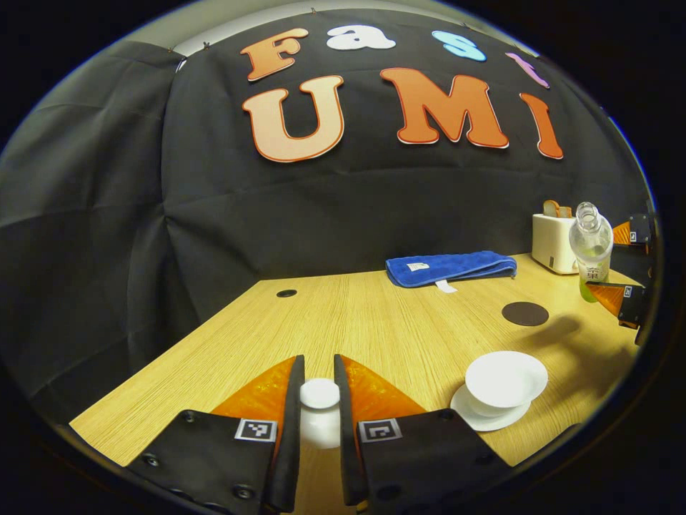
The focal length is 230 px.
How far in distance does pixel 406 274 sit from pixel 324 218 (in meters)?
0.30

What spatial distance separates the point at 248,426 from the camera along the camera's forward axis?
0.06 metres

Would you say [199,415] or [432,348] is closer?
[199,415]

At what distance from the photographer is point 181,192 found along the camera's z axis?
0.60 metres

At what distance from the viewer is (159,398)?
171mm

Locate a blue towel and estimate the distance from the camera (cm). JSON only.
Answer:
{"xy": [450, 267], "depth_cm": 55.9}

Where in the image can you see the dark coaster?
(524, 313)

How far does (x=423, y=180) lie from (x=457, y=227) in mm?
190

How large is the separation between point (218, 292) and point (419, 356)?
2.348 ft

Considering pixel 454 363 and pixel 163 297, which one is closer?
pixel 454 363

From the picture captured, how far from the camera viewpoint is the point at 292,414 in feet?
0.25

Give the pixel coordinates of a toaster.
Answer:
[553,242]

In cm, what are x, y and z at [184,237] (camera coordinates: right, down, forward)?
(-53.3, -8.0, 63.7)

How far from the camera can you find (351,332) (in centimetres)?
37.7

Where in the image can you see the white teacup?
(505, 381)

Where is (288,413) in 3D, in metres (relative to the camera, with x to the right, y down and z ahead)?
(-0.022, 0.078, 0.077)

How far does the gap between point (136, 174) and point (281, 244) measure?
0.55 metres

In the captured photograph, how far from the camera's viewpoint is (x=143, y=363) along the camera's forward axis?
0.41 metres

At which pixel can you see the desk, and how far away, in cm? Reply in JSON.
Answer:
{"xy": [359, 329], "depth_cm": 38.3}

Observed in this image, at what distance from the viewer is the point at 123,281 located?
0.40 m

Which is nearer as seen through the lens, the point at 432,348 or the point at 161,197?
the point at 432,348

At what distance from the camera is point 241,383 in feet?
0.78
